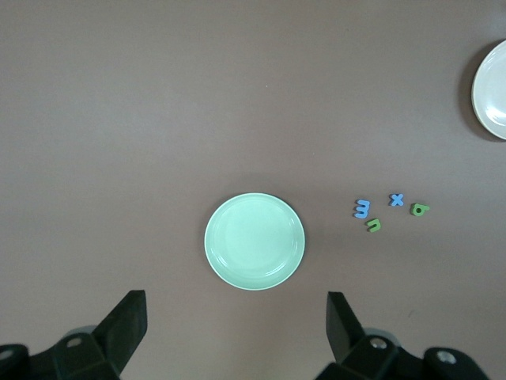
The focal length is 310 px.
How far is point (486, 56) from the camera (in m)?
0.564
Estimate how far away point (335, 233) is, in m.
0.636
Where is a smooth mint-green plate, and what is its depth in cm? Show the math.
Location: (254, 239)
Opposite edges: (205, 241), (304, 241)
Span in pixels = 304 - 205 = 99 px
True span ≈ 19.9 cm
Distance from the camera = focal length * true span / span in pixels = 310 * 19.9 / 99 = 62.3 cm
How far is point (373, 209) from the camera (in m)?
0.631
